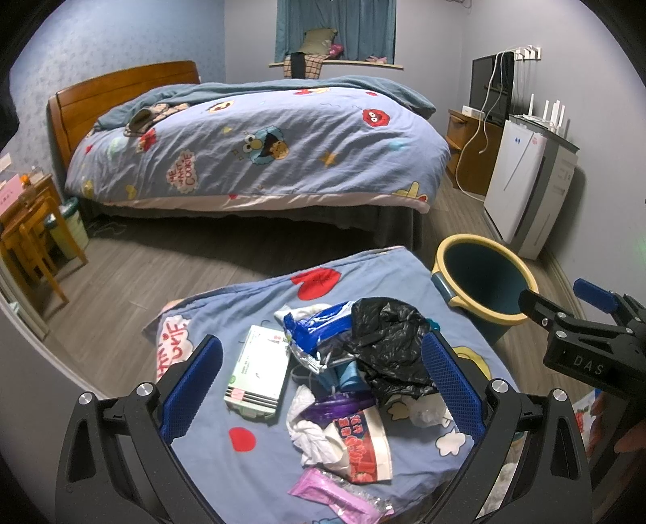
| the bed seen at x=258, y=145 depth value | 649 mm |
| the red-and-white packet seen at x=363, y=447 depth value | 231 mm |
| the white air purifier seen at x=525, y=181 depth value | 717 mm |
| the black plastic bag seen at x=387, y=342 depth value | 281 mm |
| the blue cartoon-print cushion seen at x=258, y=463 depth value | 222 mm |
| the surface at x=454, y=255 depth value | 537 mm |
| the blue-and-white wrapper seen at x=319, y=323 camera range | 307 mm |
